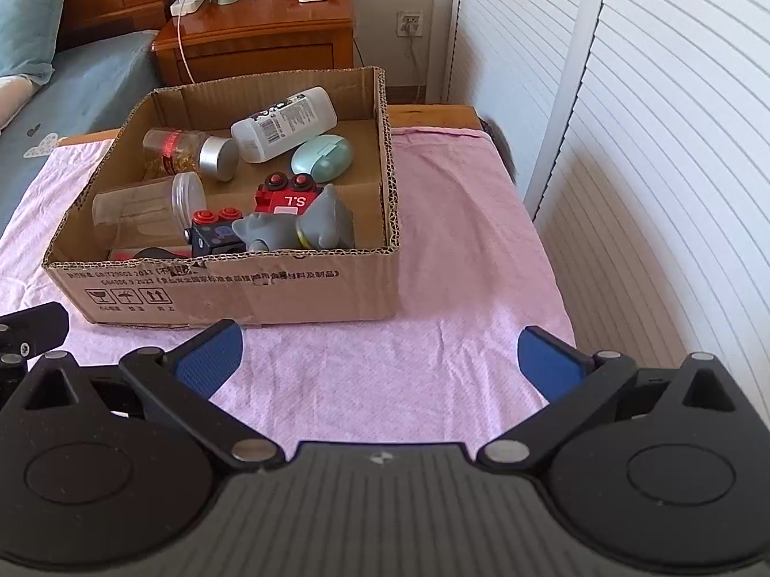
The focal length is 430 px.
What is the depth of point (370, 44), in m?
1.297
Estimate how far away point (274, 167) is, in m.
0.390
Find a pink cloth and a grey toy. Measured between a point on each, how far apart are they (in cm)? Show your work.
Pink cloth: at (432, 374), depth ≈ 27.0 cm
Grey toy: at (327, 223), depth ≈ 24.6 cm
Gap across the image ≈ 11.8 cm
Depth gap = 27.0 − 24.6 = 2.4 cm
Distance = √(gap across the image² + depth gap²) = √(11.8² + 2.4²) = 12.0 cm
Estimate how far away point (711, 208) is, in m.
0.320
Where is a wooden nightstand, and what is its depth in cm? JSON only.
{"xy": [279, 33], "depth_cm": 85.6}
